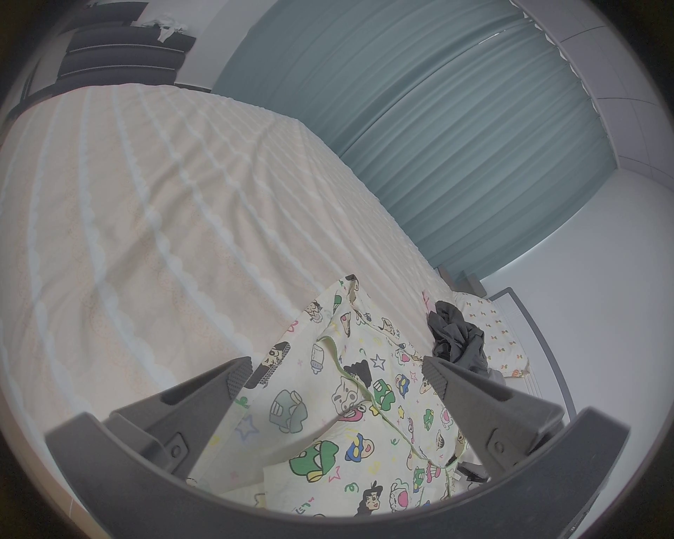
point-to-point distance the spot at x=455, y=281–the spot at x=408, y=206 (millimeters) = 899
larger camera distance the spot at x=239, y=195 or the spot at x=455, y=281 = spot at x=455, y=281
the spot at x=394, y=385 z-depth (millimeters) = 262
depth of the spot at x=308, y=309 (millimeters) = 249
